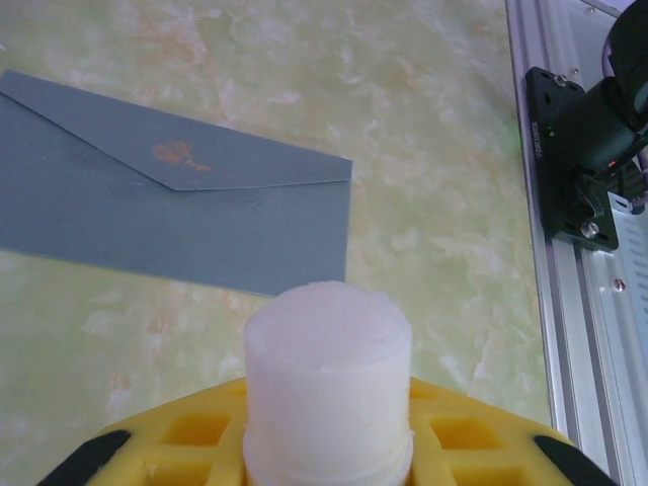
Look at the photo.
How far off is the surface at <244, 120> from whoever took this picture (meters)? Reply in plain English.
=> The surface at <244, 120> appears at a camera distance of 0.276 m.
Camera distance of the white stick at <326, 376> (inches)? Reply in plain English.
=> The white stick at <326, 376> sits 1.9 in from the camera.
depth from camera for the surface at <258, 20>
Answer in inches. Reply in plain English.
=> The depth of the surface at <258, 20> is 12.7 in.
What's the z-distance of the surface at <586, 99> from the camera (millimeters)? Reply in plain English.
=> The surface at <586, 99> lies at roughly 326 mm from the camera.
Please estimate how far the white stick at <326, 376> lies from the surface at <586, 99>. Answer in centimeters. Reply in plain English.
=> The straight-line distance between the white stick at <326, 376> and the surface at <586, 99> is 37.6 cm.
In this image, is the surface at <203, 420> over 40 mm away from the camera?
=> yes
